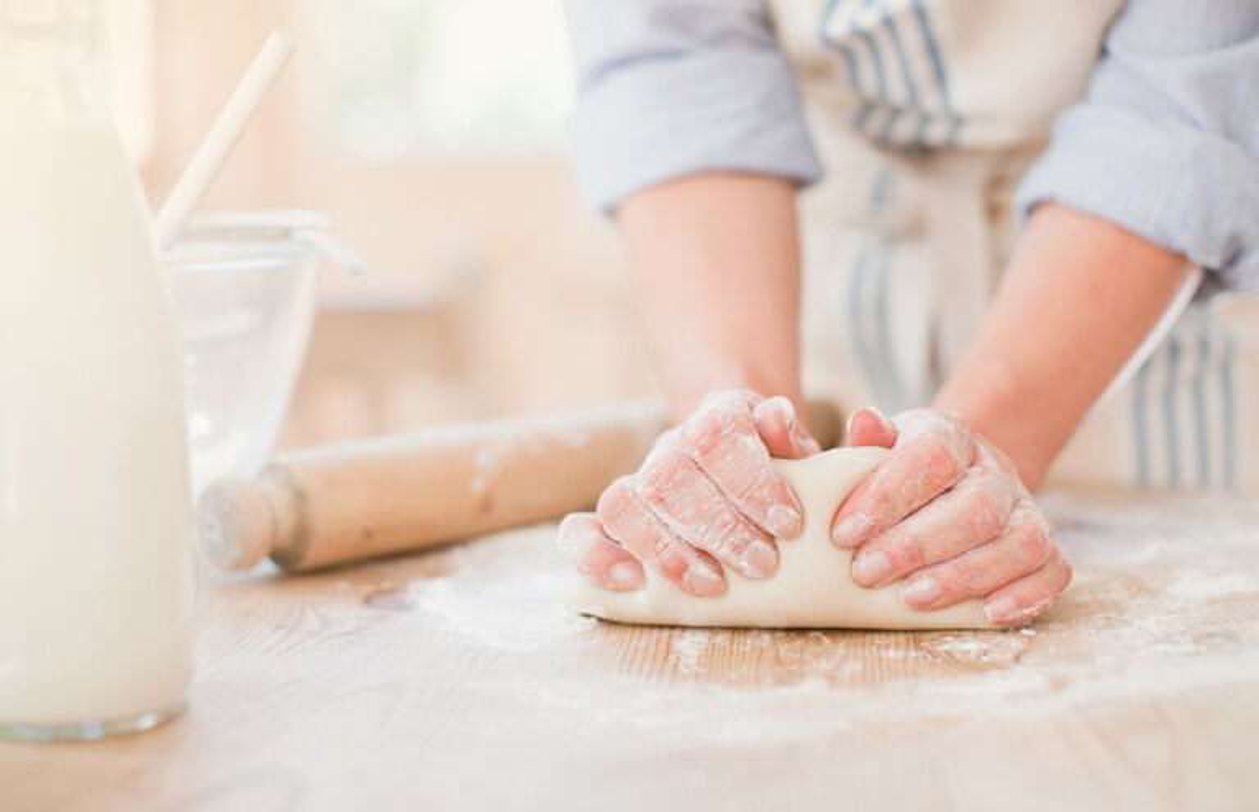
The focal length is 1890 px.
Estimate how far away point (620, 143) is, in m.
1.13
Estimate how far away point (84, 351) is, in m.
0.70
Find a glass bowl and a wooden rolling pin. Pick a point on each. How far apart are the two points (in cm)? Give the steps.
Glass bowl: pixel (245, 328), depth ~ 100.2 cm
Wooden rolling pin: pixel (428, 486), depth ~ 106.2 cm
Offset across the image ~ 12.5 cm
Depth offset = 106.2 - 100.2 = 6.0 cm
Distance = sqrt(offset across the image**2 + depth offset**2) = sqrt(12.5**2 + 6.0**2) = 13.9 cm
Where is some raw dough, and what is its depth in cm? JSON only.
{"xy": [794, 579], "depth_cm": 86.4}
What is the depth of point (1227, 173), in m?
1.01
